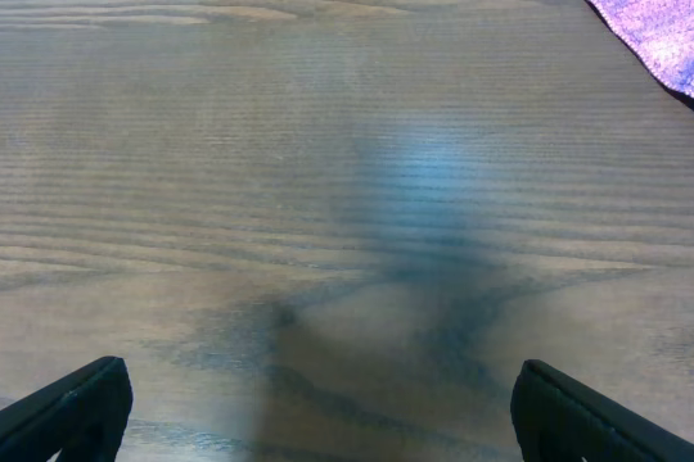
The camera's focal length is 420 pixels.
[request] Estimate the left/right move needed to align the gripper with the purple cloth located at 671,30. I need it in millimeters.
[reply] Roughly 207mm to the right for the purple cloth located at 671,30.
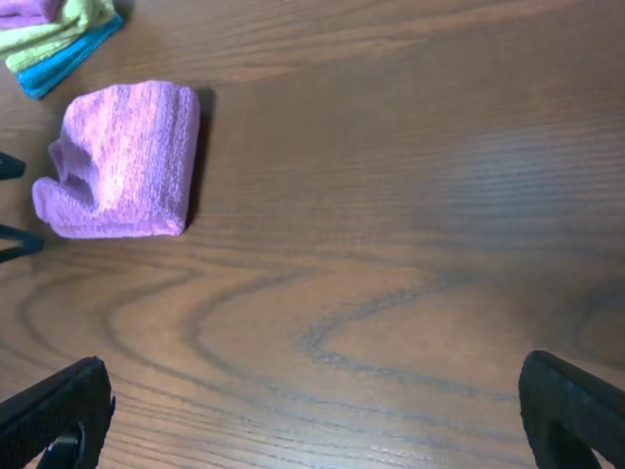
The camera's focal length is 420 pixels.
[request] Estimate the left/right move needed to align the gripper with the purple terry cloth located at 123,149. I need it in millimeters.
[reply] Roughly 152mm to the left for the purple terry cloth located at 123,149.
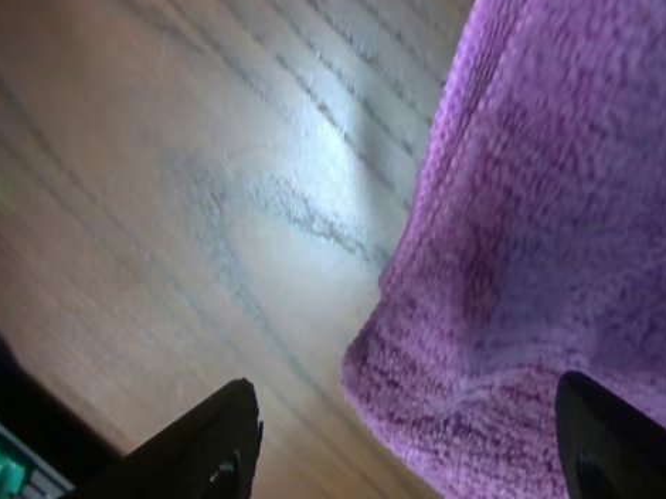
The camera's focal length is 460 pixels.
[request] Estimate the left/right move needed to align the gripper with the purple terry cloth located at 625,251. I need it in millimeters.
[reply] Roughly 44mm to the right for the purple terry cloth located at 625,251.
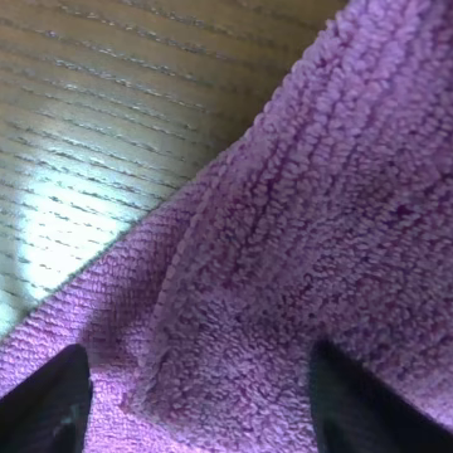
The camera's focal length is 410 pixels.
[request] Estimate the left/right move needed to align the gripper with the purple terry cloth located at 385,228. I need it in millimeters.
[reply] Roughly 41mm to the right for the purple terry cloth located at 385,228.
